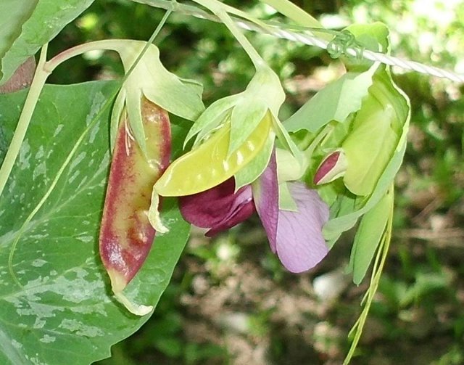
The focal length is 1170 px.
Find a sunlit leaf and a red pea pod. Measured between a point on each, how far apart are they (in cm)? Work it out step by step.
Sunlit leaf: pixel (369, 237), depth: about 25.2 cm
Red pea pod: pixel (133, 199), depth: about 24.5 cm
Difference in the image plane: about 5.1 cm
Depth difference = 25.2 - 24.5 = 0.7 cm
Total distance = sqrt(difference in the image plane^2 + depth difference^2) = sqrt(5.1^2 + 0.7^2) = 5.1 cm
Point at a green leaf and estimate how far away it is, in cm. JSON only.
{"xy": [362, 201], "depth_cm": 24.7}
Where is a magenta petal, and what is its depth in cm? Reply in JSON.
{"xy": [268, 200], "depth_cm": 23.5}
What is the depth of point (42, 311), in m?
0.281
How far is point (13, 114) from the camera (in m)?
0.261
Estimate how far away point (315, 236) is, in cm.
24.8
